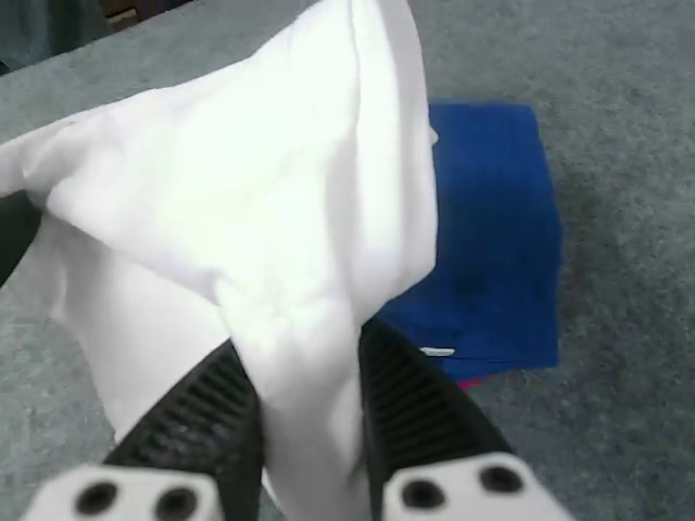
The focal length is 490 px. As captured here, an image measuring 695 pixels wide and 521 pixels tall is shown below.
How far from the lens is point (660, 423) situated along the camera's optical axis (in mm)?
258

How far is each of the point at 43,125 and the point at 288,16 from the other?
0.197 metres

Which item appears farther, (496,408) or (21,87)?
(21,87)

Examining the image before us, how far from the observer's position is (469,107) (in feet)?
0.811

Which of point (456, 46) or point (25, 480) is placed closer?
point (25, 480)

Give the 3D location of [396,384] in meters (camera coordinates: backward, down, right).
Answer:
(-0.102, 0.027, 0.012)

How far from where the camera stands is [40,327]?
1.032ft

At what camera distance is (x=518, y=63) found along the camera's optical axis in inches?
13.21

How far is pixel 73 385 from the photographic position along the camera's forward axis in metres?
0.300

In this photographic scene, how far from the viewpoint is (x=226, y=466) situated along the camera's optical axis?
0.273 ft

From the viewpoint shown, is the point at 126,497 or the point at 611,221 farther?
the point at 611,221

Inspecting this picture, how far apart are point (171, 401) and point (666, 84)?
35.7 centimetres

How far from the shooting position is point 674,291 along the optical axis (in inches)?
10.96

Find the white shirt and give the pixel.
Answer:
[250, 206]

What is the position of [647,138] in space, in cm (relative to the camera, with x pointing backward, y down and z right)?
(-30.8, -7.3, 19.1)

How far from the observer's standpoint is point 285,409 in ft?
0.355

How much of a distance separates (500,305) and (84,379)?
0.246 metres

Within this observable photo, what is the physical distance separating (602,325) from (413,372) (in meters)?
0.217
